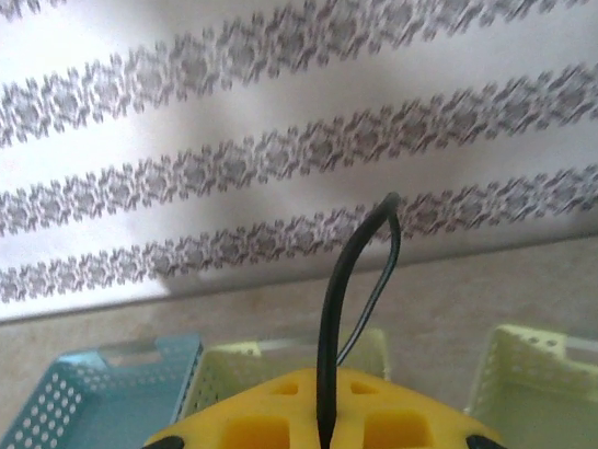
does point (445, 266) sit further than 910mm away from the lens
no
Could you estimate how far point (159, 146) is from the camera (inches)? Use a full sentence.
In camera coordinates, point (159, 146) has a depth of 22.7in.
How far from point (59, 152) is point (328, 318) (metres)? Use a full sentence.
In the real scene, point (328, 318) and point (59, 152) are separated by 0.618m, point to point.
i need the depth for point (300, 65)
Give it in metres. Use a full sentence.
The estimated depth of point (300, 65) from the camera is 0.496m.
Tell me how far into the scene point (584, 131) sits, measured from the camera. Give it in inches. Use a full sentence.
Point (584, 131) lies at roughly 19.7in from the camera.
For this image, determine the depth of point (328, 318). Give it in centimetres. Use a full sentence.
From the lens, point (328, 318) is about 8.9cm away.
